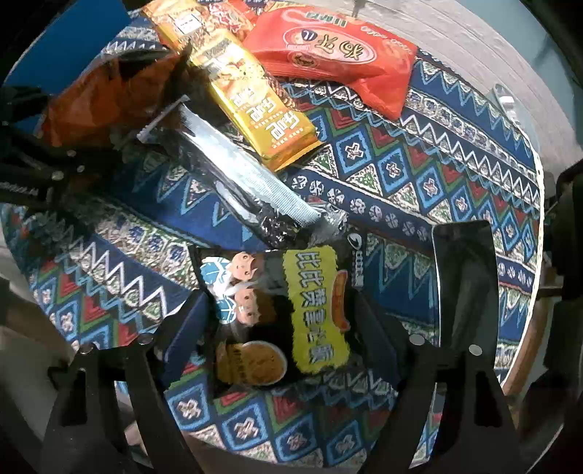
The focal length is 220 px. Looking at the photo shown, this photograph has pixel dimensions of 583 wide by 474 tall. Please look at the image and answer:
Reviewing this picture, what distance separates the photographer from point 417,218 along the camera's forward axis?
0.515 feet

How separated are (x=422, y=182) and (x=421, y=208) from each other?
0.080ft

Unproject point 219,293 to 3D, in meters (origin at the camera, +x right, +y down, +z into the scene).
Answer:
(-0.032, 0.029, 0.109)

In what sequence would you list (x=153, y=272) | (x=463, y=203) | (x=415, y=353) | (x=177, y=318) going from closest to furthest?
(x=415, y=353), (x=177, y=318), (x=153, y=272), (x=463, y=203)

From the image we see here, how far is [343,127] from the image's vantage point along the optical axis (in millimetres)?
167

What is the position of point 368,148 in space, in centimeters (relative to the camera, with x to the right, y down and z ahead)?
(7.0, -7.1, 16.4)

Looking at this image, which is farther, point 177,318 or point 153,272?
point 153,272

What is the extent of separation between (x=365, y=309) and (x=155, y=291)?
13.0 centimetres

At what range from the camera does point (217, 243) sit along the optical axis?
0.477 feet

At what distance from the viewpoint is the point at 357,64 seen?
0.152 metres

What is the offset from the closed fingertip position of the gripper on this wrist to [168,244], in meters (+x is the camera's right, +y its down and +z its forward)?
(-0.081, -0.031, 0.014)

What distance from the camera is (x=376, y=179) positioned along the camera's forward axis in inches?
6.31

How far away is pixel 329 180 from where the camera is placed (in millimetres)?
158

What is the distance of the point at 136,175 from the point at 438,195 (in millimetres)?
257

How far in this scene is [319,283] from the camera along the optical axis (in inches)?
4.39

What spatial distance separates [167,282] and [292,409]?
0.413 ft

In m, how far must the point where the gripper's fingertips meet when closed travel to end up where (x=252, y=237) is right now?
0.044

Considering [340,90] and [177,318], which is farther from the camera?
[340,90]

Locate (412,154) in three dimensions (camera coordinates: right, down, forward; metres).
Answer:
(0.116, -0.073, 0.166)

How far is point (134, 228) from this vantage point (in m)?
0.143

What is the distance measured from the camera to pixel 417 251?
153mm

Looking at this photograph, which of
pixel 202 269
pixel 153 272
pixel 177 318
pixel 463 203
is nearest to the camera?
pixel 177 318

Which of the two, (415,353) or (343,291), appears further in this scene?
(343,291)

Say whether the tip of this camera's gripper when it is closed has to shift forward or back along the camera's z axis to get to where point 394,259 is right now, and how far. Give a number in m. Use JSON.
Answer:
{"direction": "forward", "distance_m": 0.022}

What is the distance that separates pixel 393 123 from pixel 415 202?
3.04 inches

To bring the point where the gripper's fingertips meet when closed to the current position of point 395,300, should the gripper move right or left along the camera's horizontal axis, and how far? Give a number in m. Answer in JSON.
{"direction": "right", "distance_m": 0.082}

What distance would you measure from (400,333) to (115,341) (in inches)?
7.34
